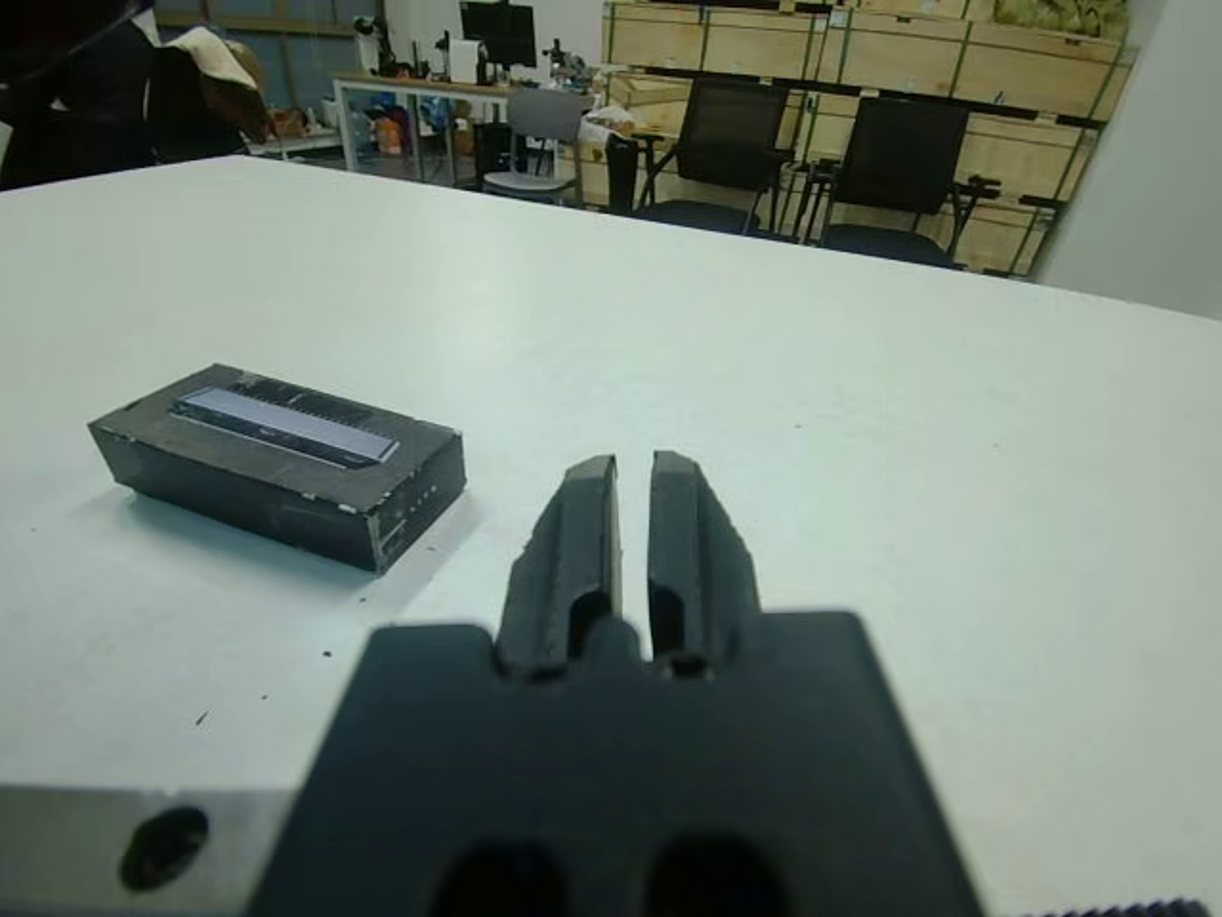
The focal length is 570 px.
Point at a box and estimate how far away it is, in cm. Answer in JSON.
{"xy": [319, 472], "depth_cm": 19.4}
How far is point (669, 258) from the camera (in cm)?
54.3
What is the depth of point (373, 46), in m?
3.520
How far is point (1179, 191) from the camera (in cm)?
186.5
